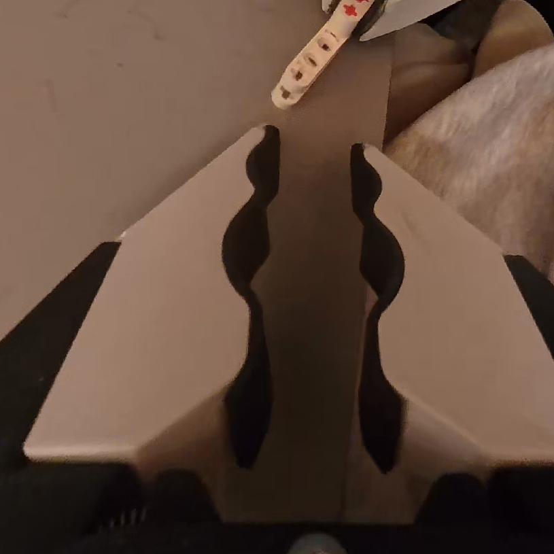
Prompt: In this picture, how far from the camera is the spot at 489,446? In inches, please.
Response: 2.6 inches

Prompt: In this picture, how far from the camera is the spot at 85,130? In inches, please.
Response: 5.3 inches

Prompt: In this picture, how far from the camera is the spot at 143,9? In inches, please.
Response: 5.6 inches

Prompt: In this picture, how far from the camera is the spot at 64,218? In inches, please.
Response: 5.2 inches

